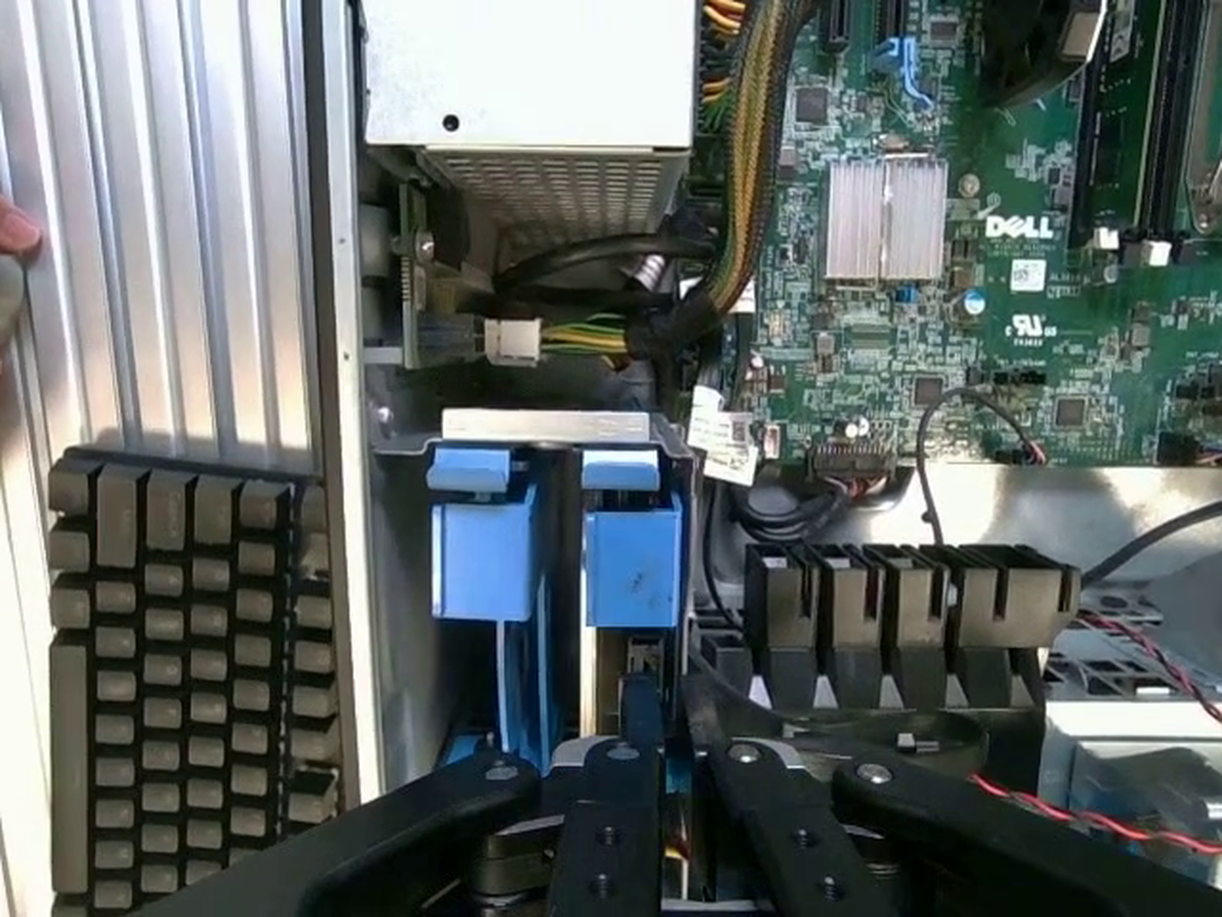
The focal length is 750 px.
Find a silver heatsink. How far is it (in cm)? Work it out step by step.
Position in the image: (884, 224)
Edge pixels: (882, 280), (888, 158)
Apparent size = sqrt((888 - 882)^2 + (280 - 158)^2) = 122 px
True size: about 4.5 cm
Depth = focal length * true size / apparent size = 750 * 4.5 / 122 = 27.7 cm
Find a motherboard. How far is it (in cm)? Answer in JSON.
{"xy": [1020, 249], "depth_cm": 28.9}
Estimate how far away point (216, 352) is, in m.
0.317
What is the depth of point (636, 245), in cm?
20.8
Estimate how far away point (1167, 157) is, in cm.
26.9
